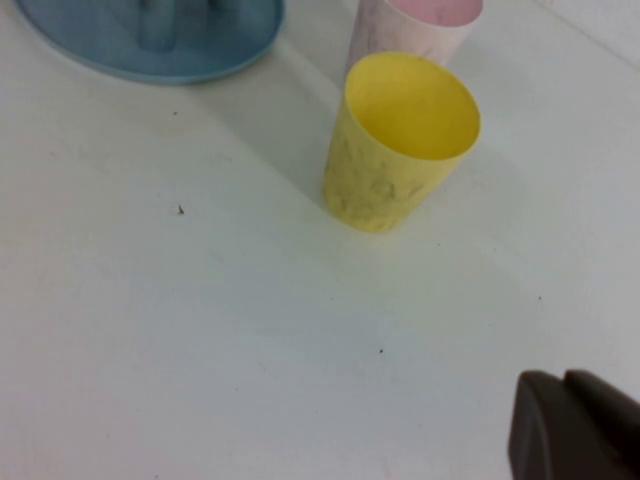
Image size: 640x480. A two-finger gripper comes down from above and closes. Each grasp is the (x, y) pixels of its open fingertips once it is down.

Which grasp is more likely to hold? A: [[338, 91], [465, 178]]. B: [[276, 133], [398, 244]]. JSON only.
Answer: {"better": "A", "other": "slips"}

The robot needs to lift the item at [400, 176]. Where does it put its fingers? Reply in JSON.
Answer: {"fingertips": [[324, 103], [464, 178]]}

